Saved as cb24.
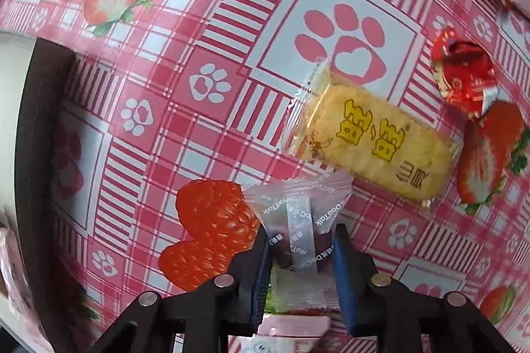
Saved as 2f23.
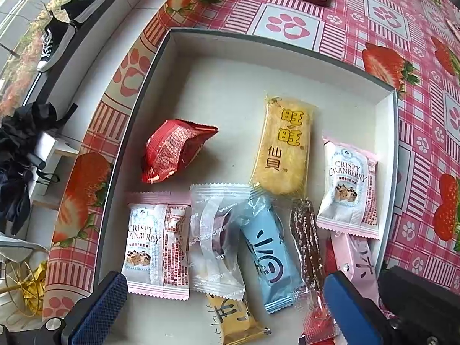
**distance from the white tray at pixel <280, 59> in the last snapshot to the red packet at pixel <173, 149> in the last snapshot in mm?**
Close to 121 mm.

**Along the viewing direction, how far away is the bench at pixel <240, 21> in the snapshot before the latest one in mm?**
Somewhere near 102 mm.

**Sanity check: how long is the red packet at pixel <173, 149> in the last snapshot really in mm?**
About 57 mm.

